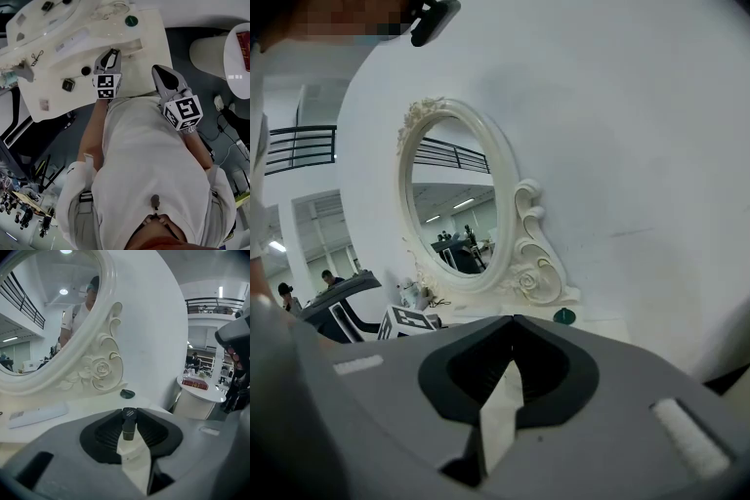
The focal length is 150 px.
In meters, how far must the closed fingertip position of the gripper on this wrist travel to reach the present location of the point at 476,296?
0.425

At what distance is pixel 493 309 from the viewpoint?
437mm

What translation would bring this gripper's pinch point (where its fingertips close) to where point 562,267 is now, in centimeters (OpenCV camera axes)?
(14.7, -0.4, 23.1)

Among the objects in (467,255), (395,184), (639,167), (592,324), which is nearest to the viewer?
(639,167)

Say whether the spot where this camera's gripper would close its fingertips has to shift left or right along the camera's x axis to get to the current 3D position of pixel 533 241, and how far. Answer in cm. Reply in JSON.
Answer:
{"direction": "right", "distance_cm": 7.6}

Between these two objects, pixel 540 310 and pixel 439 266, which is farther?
pixel 439 266

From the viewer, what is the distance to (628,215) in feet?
0.822

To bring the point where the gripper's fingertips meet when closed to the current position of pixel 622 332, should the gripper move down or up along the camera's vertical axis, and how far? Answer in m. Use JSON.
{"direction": "down", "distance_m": 0.180}

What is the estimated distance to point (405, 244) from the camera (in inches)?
25.22

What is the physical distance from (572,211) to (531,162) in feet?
0.487

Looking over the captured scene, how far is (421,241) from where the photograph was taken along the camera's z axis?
2.026ft

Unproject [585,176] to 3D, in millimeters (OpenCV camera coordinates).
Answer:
(181, -157, 265)

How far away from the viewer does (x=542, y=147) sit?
0.279 metres

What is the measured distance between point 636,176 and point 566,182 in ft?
0.505

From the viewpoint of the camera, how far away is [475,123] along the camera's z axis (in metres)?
0.294

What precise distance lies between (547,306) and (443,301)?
458 mm

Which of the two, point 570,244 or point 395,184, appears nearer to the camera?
point 570,244

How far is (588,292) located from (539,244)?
0.196 meters

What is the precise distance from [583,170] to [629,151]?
11.0 cm

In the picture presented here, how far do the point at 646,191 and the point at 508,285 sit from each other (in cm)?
42.2

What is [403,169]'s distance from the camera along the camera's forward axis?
20.27 inches

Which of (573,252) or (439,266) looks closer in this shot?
(573,252)

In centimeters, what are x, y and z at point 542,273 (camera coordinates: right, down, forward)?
(10.6, 5.8, 35.8)

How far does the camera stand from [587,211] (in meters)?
0.292

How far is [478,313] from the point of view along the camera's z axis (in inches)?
17.76

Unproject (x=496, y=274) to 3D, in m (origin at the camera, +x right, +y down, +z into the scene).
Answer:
(-0.010, 0.072, 0.425)

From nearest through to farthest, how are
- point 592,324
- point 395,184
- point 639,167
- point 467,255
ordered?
point 639,167, point 592,324, point 395,184, point 467,255
